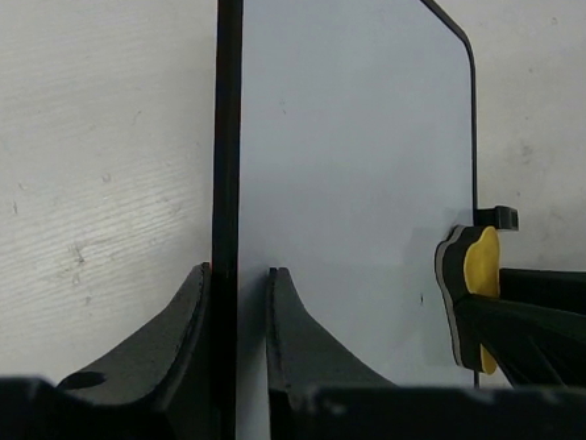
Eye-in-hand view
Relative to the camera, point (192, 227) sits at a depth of 289 mm.
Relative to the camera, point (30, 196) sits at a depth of 271 mm.
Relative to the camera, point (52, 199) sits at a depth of 274 mm.
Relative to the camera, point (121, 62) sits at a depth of 286 mm.
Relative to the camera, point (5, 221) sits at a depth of 268 mm.
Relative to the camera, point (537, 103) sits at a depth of 340 mm.
